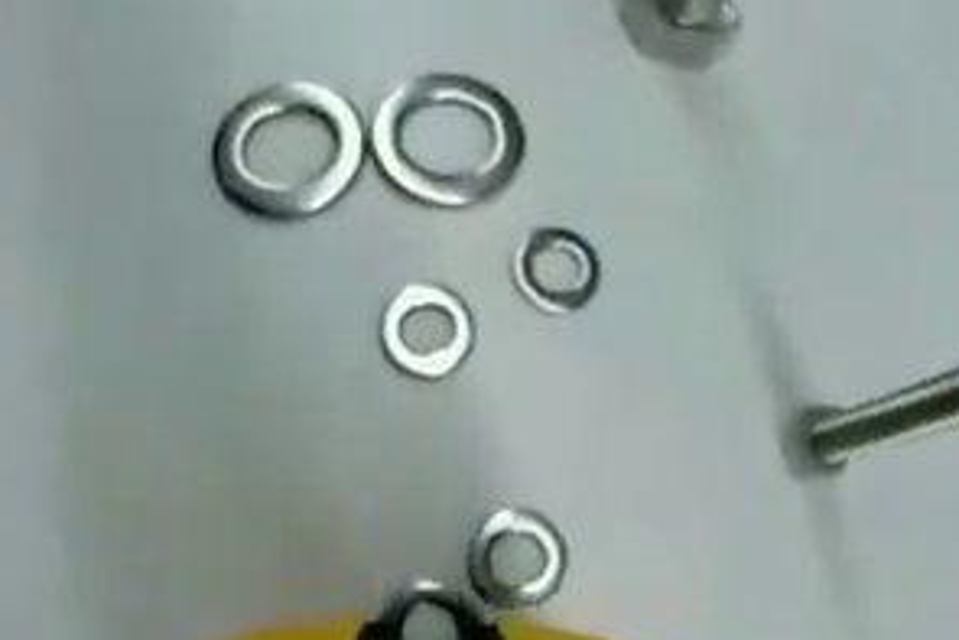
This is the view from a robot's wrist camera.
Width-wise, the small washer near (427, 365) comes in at 1.8cm.
